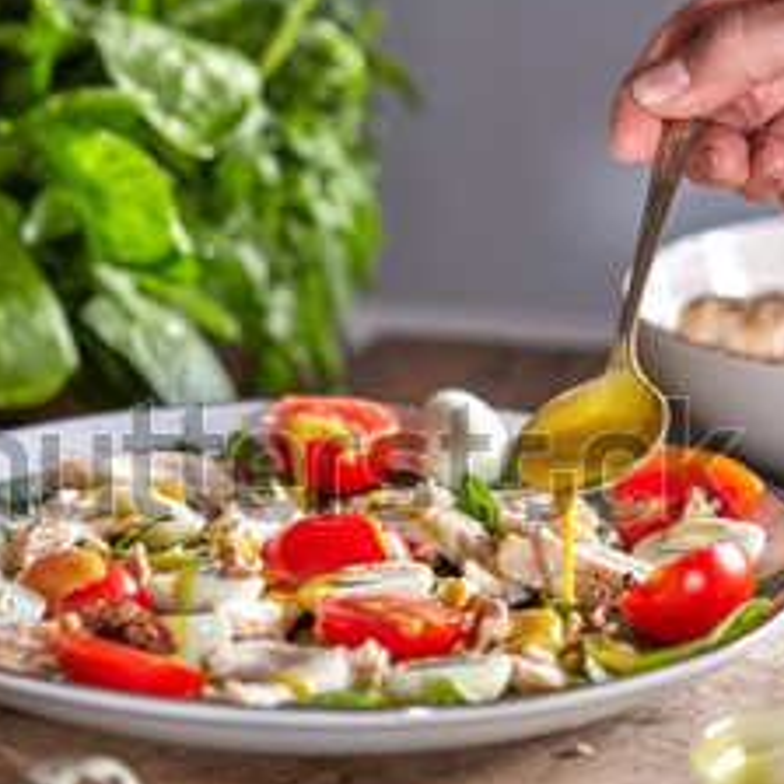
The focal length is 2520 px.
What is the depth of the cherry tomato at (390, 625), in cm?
218.4
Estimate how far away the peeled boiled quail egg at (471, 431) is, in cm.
272.1
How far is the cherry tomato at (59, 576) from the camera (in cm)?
232.8
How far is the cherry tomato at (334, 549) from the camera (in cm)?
235.5
